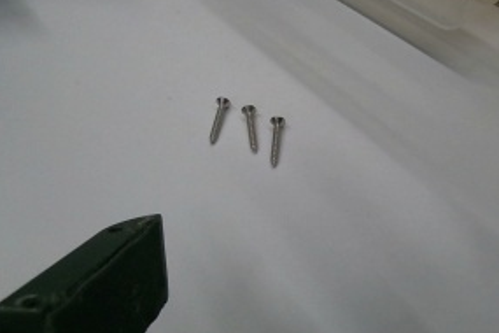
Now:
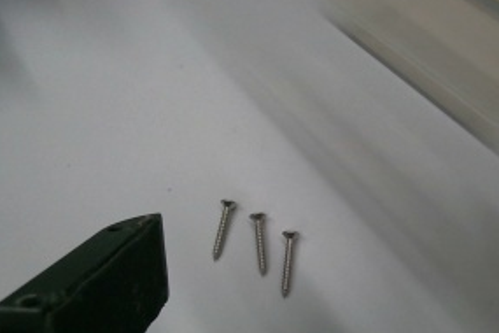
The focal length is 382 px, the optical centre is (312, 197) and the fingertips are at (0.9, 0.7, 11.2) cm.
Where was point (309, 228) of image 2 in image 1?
[293, 119]
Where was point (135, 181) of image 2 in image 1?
[138, 93]
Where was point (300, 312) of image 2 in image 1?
[287, 179]
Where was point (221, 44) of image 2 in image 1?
out of view
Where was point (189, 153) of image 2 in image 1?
[187, 70]
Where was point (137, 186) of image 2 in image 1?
[140, 96]
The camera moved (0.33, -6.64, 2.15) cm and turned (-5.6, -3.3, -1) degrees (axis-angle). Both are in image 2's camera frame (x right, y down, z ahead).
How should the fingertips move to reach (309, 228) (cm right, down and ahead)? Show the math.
In image 1: (293, 119)
Lens distortion: small
Without the rotation = (293, 119) rotated by (5.6, 3.3, 1) degrees = (317, 79)
Parallax in y = 79 − 228 = -149 px
Pixels from centre = 79 − 197 = -118 px
Depth = (focal length × move down − pixels from centre × move ahead) ÷ parallax = (382 × (-6.64) − (-118) × 2.15) ÷ (-149) = (-2536.48 − (-253.7)) ÷ (-149) = -2282.78 ÷ (-149) = 15.3 cm
Right of the camera = (x − centre x) × depth ÷ focal length = (309 − 312) × 15.3 ÷ 382 = -0.1 cm
Down from the camera = (y − centre y) × depth ÷ focal length = (228 − 197) × 15.3 ÷ 382 = 1.2 cm
Offset = (right, down, depth) − fingertips = (-0.1, 1.2, 15.3) − (0.9, 0.7, 11.2) = (-1.0, 0.5, 4.1) cm
If I closed now, would that point be between the fingertips? no
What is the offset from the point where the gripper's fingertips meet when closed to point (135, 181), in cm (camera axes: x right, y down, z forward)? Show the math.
In image 1: (138, 93)
Lens distortion: small
Without the rotation = (138, 93) rotated by (5.6, 3.3, 1) degrees = (161, 52)
Parallax in y = 52 − 181 = -129 px
Pixels from centre = 52 − 197 = -145 px
Depth = (focal length × move down − pixels from centre × move ahead) ÷ parallax = (382 × (-6.64) − (-145) × 2.15) ÷ (-129) = (-2536.48 − (-311.75)) ÷ (-129) = -2224.73 ÷ (-129) = 17.2 cm
Right of the camera = (x − centre x) × depth ÷ focal length = (135 − 312) × 17.2 ÷ 382 = -8.0 cm
Down from the camera = (y − centre y) × depth ÷ focal length = (181 − 197) × 17.2 ÷ 382 = -0.7 cm
Offset = (right, down, depth) − fingertips = (-8.0, -0.7, 17.2) − (0.9, 0.7, 11.2) = (-8.9, -1.4, 6.0) cm
If I closed now, would that point be between the fingertips? no
